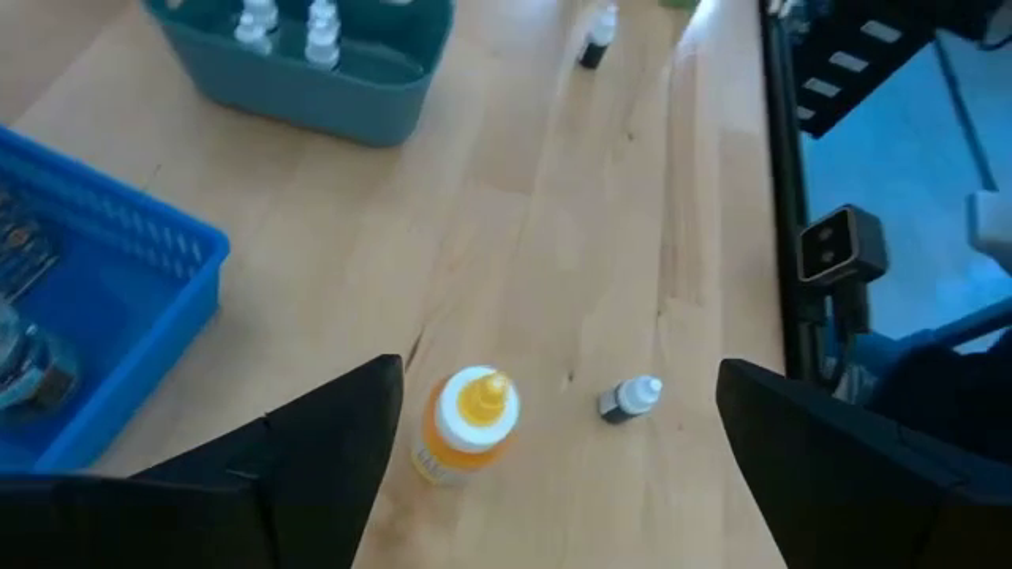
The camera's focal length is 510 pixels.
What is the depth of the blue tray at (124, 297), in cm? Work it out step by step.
Actual size ≈ 9.2 cm
Edge pixels: (19, 299), (217, 299)
Size in the image = 217 − 19 = 198 px
Distance from the camera = focal length × actual size ÷ size in the image = 510 × 9.2 ÷ 198 = 23.7 cm
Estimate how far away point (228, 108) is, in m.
0.31
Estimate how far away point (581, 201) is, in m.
0.35
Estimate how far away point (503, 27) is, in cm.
40.7
